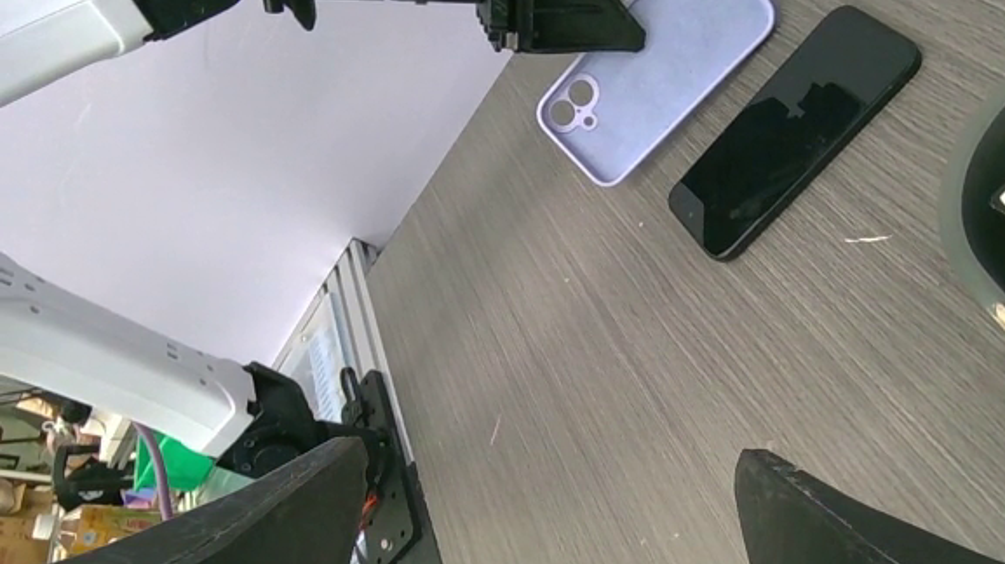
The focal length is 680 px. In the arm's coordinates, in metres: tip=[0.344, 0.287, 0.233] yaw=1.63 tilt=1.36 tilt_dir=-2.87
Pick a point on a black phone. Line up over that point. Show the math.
Black phone: pixel (854, 65)
Where the gripper would land: (903, 562)
Offset right in the picture ≈ 0.029 m (measured parallel to the ground, though from here the point appears left of the landing spot)
Offset up in the picture ≈ 0.252 m
Picture right, in the arm's axes = (cos(yaw), sin(yaw)) = (cos(1.63), sin(1.63)) = (-0.059, 0.998)
Picture up, in the arm's axes = (-sin(yaw), cos(yaw)) = (-0.998, -0.059)
Move = offset right · picture right + offset up · picture up = 0.029 · (-0.059, 0.998) + 0.252 · (-0.998, -0.059) = (-0.253, 0.014) m
Goal = tip + move = (0.344, 0.287) + (-0.253, 0.014) = (0.091, 0.301) m
Distance to move = √((-0.253)² + 0.014²) = 0.253 m
Lined up before moving (within 0.02 m)? 0.253 ≥ 0.02, so no
